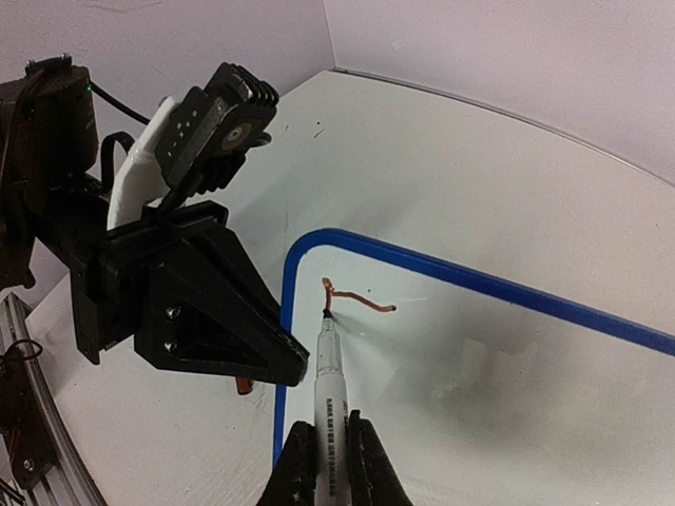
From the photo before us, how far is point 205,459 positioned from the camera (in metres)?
0.266

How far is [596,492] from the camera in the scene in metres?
0.103

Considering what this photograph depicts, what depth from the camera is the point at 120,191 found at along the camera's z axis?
141 mm

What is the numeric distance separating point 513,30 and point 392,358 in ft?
1.715

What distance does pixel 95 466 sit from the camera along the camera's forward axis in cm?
26.7

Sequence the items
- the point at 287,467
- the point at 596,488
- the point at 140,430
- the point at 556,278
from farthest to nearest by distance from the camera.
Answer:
the point at 556,278, the point at 140,430, the point at 596,488, the point at 287,467

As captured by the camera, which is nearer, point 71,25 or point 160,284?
point 160,284

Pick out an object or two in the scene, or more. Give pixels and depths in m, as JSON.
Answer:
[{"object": "short reddish stroke", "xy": [364, 300], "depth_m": 0.134}, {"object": "white marker", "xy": [325, 380], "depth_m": 0.107}]

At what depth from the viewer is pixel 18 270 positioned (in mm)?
168

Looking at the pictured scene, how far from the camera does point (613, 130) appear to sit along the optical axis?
1.332 feet

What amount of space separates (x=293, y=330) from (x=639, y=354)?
136mm

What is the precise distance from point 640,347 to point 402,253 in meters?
0.090

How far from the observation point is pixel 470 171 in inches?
16.77

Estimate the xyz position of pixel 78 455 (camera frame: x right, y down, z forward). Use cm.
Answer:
(-26.2, 21.0, 27.4)

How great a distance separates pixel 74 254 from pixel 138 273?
32 millimetres

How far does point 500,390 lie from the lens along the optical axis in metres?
0.116

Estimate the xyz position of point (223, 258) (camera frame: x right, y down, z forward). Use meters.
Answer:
(-0.051, 0.002, 0.167)
